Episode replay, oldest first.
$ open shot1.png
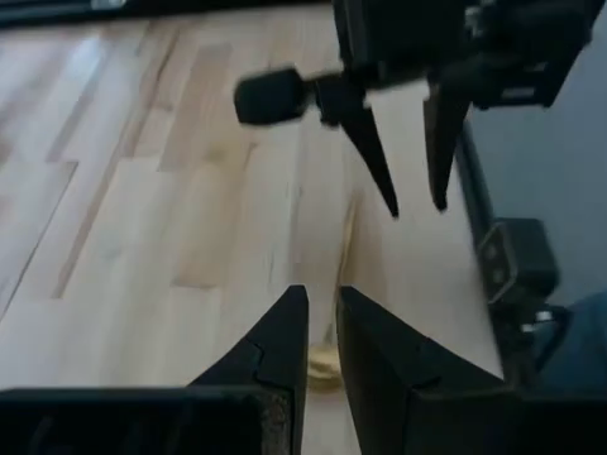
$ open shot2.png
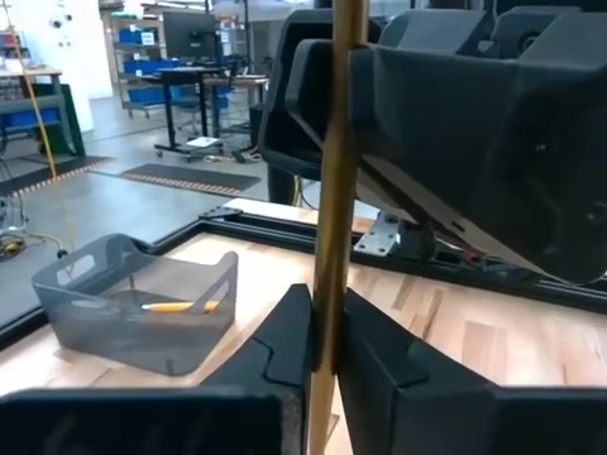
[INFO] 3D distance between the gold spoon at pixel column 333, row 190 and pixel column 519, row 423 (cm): 5.5
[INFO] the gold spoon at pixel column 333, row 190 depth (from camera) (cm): 8.3
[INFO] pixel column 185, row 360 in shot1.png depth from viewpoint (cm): 27.8
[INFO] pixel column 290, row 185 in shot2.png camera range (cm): 208.2
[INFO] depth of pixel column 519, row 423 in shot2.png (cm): 3.6
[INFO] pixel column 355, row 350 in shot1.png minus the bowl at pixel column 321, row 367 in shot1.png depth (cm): -17.0
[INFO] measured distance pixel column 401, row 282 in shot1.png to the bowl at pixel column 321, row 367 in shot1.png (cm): 8.9
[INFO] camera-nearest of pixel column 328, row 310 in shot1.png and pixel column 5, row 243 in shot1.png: pixel column 328, row 310 in shot1.png
